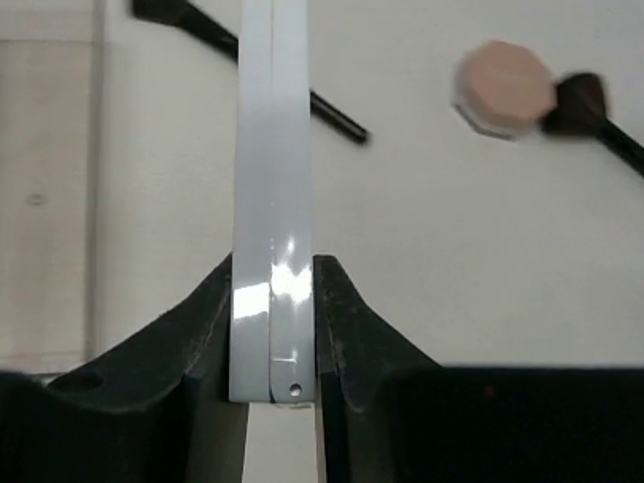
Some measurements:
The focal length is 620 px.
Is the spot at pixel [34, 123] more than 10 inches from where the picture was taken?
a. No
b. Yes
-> b. Yes
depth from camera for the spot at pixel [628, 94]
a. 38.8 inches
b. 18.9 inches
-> b. 18.9 inches
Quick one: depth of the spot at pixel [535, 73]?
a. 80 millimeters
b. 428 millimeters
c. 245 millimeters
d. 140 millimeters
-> b. 428 millimeters
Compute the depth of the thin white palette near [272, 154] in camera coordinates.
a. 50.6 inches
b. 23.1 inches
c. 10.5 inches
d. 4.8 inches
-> d. 4.8 inches
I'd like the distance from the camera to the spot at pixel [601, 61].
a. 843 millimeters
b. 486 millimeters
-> b. 486 millimeters
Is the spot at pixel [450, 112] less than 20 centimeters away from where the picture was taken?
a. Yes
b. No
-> b. No
